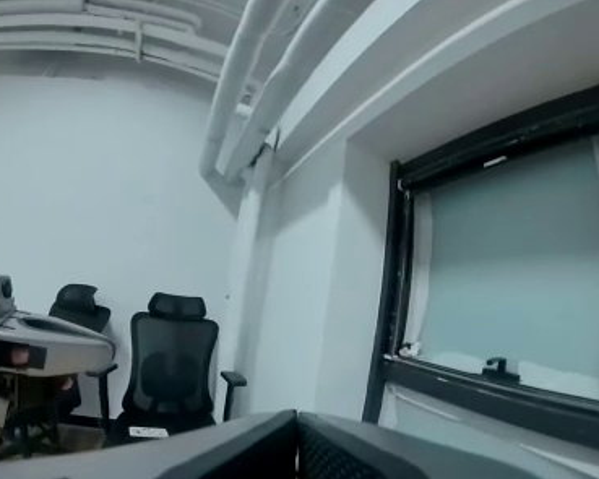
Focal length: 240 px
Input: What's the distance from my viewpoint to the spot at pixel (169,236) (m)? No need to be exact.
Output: 1.60 meters.
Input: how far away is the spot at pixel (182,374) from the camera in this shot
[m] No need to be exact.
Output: 1.12 meters.
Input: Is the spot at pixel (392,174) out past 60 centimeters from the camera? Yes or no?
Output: Yes.
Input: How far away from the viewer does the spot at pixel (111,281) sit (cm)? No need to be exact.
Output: 137 centimeters.
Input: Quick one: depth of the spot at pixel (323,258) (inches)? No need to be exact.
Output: 36 inches.
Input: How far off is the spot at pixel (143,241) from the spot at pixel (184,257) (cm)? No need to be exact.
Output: 30 centimeters.
